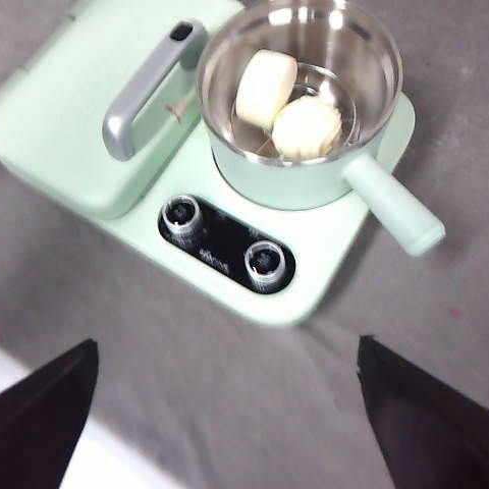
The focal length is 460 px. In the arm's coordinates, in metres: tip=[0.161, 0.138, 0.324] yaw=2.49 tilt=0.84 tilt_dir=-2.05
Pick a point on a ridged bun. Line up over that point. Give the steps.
Ridged bun: pixel (306, 124)
Going straight down, the gripper lands at: (292, 433)
Gap right in the picture ≈ 0.029 m
Gap up in the picture ≈ 0.214 m
Picture right, in the arm's axes = (cos(yaw), sin(yaw)) = (cos(2.49), sin(2.49)) = (-0.795, 0.606)
Picture up, in the arm's axes = (-sin(yaw), cos(yaw)) = (-0.606, -0.795)
Move = gap right · picture right + gap up · picture up = 0.029 · (-0.795, 0.606) + 0.214 · (-0.606, -0.795) = (-0.153, -0.153) m
New position = tip + move = (0.161, 0.138) + (-0.153, -0.153) = (0.008, -0.015) m
Length of the move = √((-0.153)² + (-0.153)²) = 0.216 m
Lined up to begin with (within 0.02 m)? 0.216 ≥ 0.02, so no
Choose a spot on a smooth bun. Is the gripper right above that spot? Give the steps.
Smooth bun: pixel (262, 88)
Going straight down, the gripper lands at: (292, 433)
Gap right in the picture ≈ -0.003 m
Gap up in the picture ≈ 0.247 m
Picture right, in the arm's axes = (cos(yaw), sin(yaw)) = (cos(2.49), sin(2.49)) = (-0.795, 0.606)
Picture up, in the arm's axes = (-sin(yaw), cos(yaw)) = (-0.606, -0.795)
Move = gap right · picture right + gap up · picture up = -0.003 · (-0.795, 0.606) + 0.247 · (-0.606, -0.795) = (-0.147, -0.198) m
New position = tip + move = (0.161, 0.138) + (-0.147, -0.198) = (0.014, -0.060) m
Length of the move = √((-0.147)² + (-0.198)²) = 0.247 m
Lined up (within 0.02 m)? 0.247 ≥ 0.02, so no
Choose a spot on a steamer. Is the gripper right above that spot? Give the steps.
Steamer: pixel (292, 180)
Going straight down, the gripper lands at: (292, 433)
Gap right in the picture ≈ 0.017 m
Gap up in the picture ≈ 0.171 m
Picture right, in the arm's axes = (cos(yaw), sin(yaw)) = (cos(2.49), sin(2.49)) = (-0.795, 0.606)
Picture up, in the arm's axes = (-sin(yaw), cos(yaw)) = (-0.606, -0.795)
Move = gap right · picture right + gap up · picture up = 0.017 · (-0.795, 0.606) + 0.171 · (-0.606, -0.795) = (-0.117, -0.126) m
New position = tip + move = (0.161, 0.138) + (-0.117, -0.126) = (0.044, 0.012) m
Length of the move = √((-0.117)² + (-0.126)²) = 0.172 m
Lined up (within 0.02 m)? 0.172 ≥ 0.02, so no
